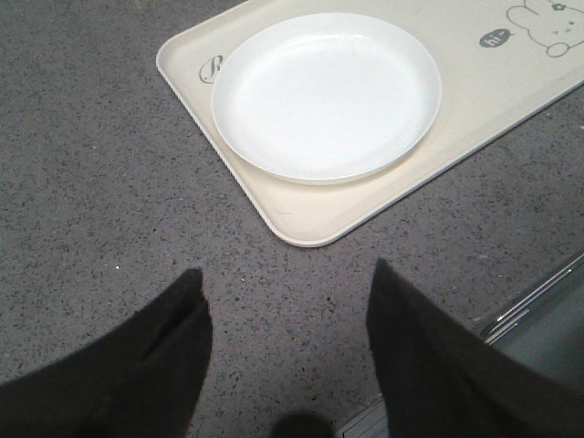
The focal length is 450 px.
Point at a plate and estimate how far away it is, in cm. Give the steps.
Pixel: (325, 98)
Endpoints: (213, 98), (440, 98)
Size in pixels = 440 - 213 = 227 px
Real size ~ 18.2 cm
Distance = focal length * real size / size in pixels = 450 * 18.2 / 227 = 36.1 cm
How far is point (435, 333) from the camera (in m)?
0.084
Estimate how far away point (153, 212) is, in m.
0.340
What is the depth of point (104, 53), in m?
0.451
